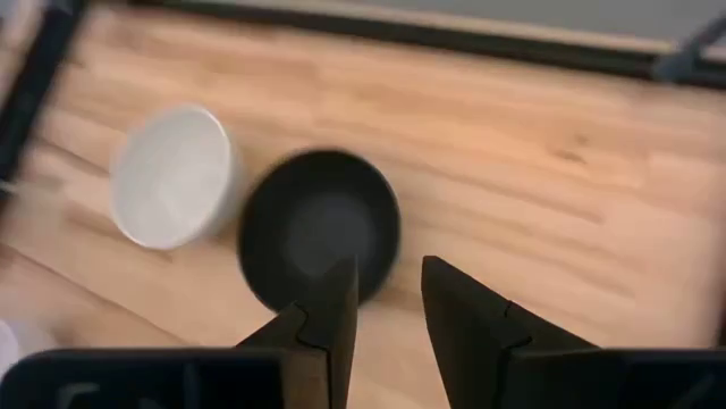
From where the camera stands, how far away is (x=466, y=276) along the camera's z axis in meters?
0.091

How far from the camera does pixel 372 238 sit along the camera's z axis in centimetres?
36.0

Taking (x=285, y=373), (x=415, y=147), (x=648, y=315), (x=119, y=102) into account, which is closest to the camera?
(x=285, y=373)

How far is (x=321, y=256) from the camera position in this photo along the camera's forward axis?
37.2cm

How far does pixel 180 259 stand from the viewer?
432 millimetres

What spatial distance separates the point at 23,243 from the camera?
51.2 cm

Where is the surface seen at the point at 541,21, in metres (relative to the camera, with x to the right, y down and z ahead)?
(0.187, -0.192, 0.375)

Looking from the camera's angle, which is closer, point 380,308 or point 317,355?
point 317,355

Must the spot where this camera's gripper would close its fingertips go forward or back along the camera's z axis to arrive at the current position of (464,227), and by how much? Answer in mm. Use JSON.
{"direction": "forward", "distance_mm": 241}

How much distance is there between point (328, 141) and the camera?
1.346 ft

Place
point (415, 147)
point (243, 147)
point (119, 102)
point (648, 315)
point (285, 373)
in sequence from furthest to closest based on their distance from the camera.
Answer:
point (119, 102)
point (243, 147)
point (415, 147)
point (648, 315)
point (285, 373)

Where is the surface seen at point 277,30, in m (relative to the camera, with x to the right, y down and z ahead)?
(-0.105, -0.226, 0.465)

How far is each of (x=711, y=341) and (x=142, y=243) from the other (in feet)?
1.630

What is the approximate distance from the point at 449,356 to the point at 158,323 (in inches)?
17.15

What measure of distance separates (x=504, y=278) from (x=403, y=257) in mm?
94

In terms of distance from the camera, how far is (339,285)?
0.273 ft

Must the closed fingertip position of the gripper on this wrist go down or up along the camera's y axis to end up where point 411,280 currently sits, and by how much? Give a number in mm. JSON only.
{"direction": "down", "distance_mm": 51}

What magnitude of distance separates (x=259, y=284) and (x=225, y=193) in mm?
96

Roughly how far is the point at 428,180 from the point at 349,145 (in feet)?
0.310

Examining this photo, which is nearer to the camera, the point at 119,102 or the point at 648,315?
the point at 648,315

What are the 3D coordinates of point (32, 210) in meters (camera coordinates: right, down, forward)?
(-0.469, 0.004, 0.520)

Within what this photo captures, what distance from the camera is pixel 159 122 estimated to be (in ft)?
1.319

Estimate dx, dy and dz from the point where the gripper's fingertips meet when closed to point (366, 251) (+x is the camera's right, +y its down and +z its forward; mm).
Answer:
(-4, 24, 251)

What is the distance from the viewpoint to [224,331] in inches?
15.63

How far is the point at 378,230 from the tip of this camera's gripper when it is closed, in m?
0.247

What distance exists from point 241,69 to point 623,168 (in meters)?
0.436

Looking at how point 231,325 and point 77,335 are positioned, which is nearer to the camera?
point 231,325
